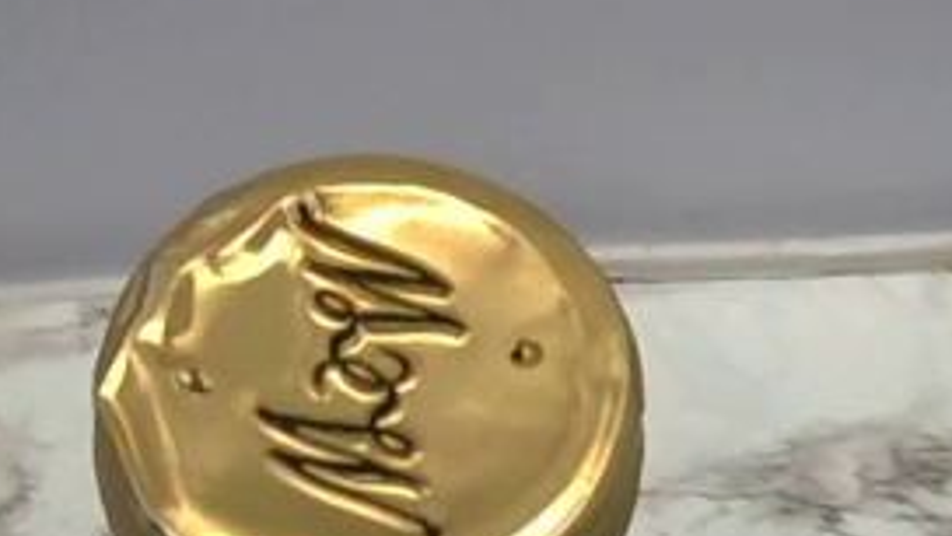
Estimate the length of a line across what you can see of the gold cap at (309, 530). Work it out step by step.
Actual span ≈ 3.3 cm
Edge pixels: (113, 530), (624, 530)
Span in the image = 624 − 113 = 511 px
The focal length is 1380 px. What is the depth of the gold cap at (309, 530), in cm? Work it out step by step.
Depth = focal length × actual span / span in the image = 1380 × 3.3 / 511 = 8.9 cm
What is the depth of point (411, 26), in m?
0.39
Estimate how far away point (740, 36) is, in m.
0.41
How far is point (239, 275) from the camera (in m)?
0.10
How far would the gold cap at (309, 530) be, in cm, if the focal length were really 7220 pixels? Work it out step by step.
Depth = focal length × actual span / span in the image = 7220 × 3.3 / 511 = 46.6 cm
